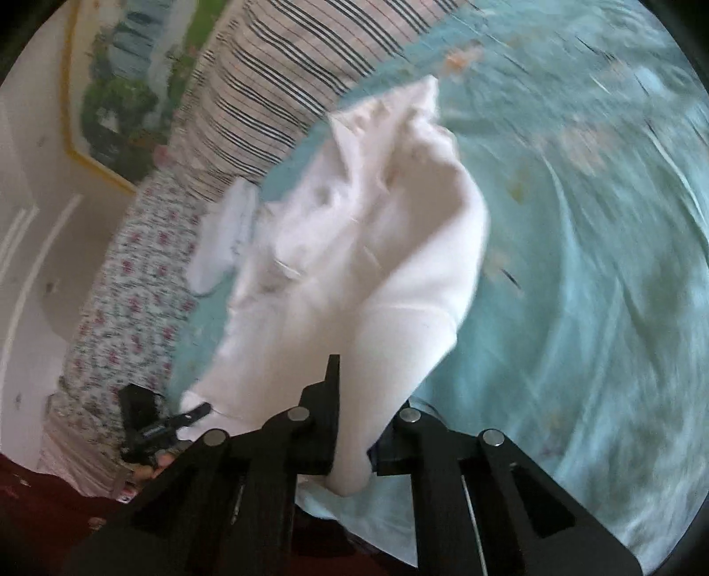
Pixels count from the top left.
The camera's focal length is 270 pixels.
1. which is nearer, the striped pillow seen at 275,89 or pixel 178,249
the striped pillow seen at 275,89
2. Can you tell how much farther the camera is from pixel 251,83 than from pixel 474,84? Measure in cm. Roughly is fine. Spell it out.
twenty-five centimetres
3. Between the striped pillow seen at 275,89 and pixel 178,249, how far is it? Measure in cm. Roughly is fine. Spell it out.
sixty-two centimetres
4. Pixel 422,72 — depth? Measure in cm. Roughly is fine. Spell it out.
thirty-two centimetres
